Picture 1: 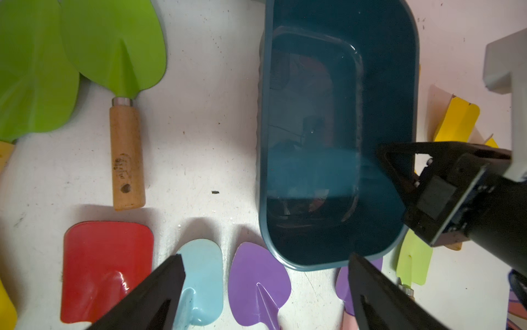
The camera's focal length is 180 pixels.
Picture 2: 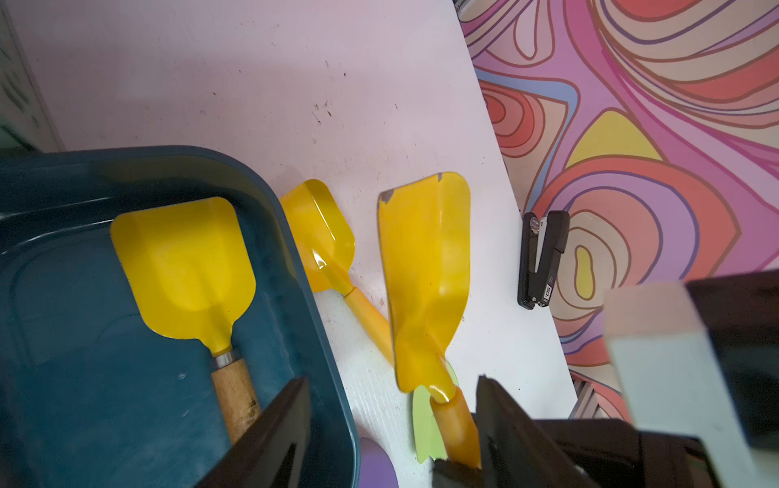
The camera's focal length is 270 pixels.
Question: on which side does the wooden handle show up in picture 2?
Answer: left

